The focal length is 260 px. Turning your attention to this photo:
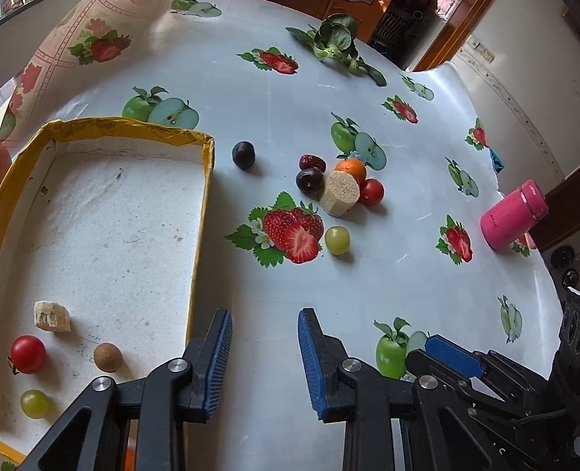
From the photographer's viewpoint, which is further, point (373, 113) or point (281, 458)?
point (373, 113)

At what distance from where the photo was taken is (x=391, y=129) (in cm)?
37.5

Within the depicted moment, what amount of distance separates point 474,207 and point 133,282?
1.677 feet

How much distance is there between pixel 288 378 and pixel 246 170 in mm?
196

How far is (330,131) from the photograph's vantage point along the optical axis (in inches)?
12.39

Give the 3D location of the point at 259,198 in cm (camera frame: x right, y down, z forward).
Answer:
(-2.9, -3.5, 24.6)

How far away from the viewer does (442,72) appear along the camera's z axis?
0.468m

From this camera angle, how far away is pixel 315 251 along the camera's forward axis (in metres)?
0.240

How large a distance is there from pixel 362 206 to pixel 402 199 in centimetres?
7.3

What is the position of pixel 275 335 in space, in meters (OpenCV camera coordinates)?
(-0.010, 0.078, 0.192)

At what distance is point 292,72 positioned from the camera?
1.069 feet

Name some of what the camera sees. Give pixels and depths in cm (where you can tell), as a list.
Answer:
- yellow-rimmed tray (197, 225)
- dark cherry (309, 181): 25.1 cm
- pale chunk (51, 317): 11.3 cm
- green grape (34, 403)
- dark plum (243, 154): 24.0 cm
- cherry tomato (27, 354)

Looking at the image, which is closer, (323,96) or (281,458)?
(281,458)

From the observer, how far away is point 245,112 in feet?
0.905

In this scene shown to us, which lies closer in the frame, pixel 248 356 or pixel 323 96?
pixel 248 356

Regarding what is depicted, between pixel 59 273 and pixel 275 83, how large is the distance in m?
0.328

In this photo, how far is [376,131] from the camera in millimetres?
357

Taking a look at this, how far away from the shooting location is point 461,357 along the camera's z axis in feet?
0.507
